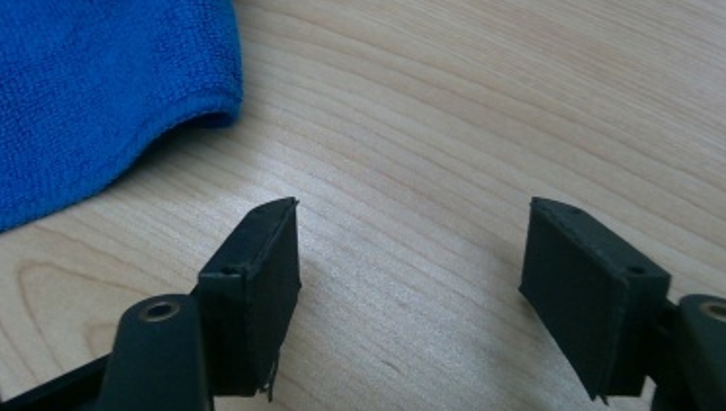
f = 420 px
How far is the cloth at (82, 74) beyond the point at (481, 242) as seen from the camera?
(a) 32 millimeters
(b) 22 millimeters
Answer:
b
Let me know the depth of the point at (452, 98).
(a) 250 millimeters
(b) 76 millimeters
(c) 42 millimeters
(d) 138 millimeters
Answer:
d
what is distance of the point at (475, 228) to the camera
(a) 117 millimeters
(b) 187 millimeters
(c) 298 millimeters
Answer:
a
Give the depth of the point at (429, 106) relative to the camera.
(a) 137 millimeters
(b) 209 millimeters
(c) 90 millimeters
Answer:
a
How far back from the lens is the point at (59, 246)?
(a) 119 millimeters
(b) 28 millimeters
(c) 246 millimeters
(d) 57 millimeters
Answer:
a
